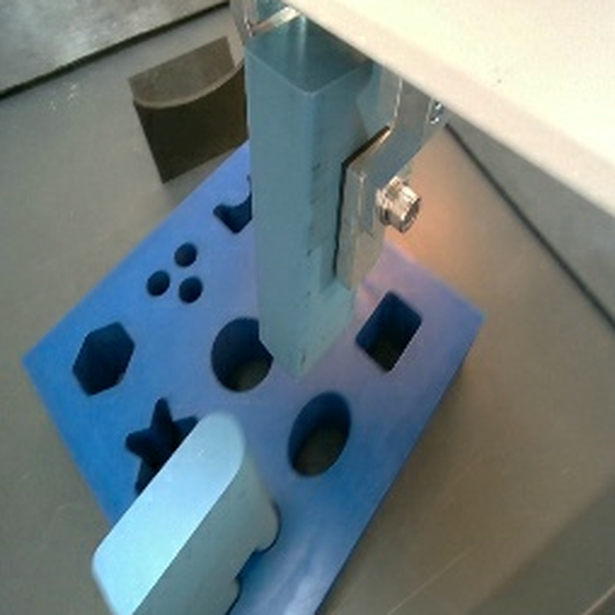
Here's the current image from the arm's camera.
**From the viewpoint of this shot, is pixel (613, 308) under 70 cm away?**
Yes.

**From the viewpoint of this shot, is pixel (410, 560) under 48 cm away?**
Yes.

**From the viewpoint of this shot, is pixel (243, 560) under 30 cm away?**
Yes.

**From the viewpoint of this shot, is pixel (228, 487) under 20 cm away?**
Yes.

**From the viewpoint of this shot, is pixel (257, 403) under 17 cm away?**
No.

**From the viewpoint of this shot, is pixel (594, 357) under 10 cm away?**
No.

